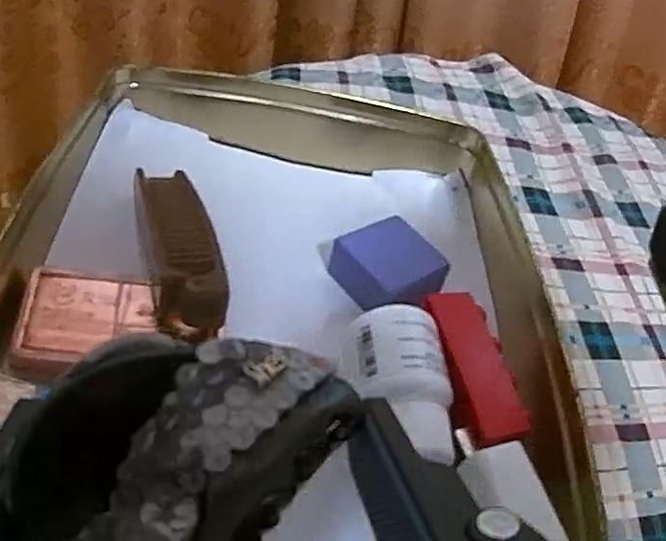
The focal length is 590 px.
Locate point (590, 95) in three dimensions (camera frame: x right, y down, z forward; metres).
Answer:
(0.329, -0.209, 0.656)

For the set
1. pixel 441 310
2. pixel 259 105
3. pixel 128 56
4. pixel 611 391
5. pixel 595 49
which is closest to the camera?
pixel 441 310

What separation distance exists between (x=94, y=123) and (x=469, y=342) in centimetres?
19.8

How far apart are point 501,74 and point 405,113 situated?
0.660 feet

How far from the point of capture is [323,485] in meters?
0.185

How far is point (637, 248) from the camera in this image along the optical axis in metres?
0.340

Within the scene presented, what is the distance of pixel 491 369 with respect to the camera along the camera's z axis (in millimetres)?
199

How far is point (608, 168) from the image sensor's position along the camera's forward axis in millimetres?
394

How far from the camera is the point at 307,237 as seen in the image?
271 millimetres

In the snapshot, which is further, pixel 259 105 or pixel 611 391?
pixel 259 105

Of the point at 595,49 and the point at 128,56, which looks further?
the point at 595,49

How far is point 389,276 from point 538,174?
0.187 m

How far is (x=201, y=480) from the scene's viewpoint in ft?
0.286

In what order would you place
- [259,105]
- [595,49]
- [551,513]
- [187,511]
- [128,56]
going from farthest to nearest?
[595,49], [128,56], [259,105], [551,513], [187,511]

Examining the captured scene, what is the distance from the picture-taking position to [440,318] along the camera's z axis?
0.212m

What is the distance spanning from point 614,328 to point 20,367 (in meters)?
0.278

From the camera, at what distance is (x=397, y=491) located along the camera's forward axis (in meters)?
0.091

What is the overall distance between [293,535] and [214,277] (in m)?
0.088

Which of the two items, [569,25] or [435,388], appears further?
[569,25]

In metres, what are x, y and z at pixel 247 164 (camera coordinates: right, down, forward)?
(-0.043, -0.055, 0.297)

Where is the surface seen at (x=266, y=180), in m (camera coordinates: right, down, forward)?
(-0.033, -0.045, 0.293)

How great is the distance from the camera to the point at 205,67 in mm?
633

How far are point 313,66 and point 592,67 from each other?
0.410 metres
